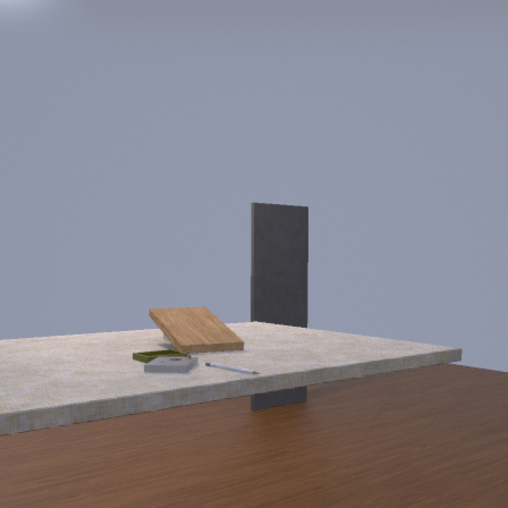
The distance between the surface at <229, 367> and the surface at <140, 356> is 8.2 inches.
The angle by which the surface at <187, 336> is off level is 14 degrees.
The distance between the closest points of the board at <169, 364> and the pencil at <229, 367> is 0.8 inches.
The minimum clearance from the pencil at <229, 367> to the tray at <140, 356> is 3.5 inches.
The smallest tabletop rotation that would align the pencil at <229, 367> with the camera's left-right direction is 45 degrees.
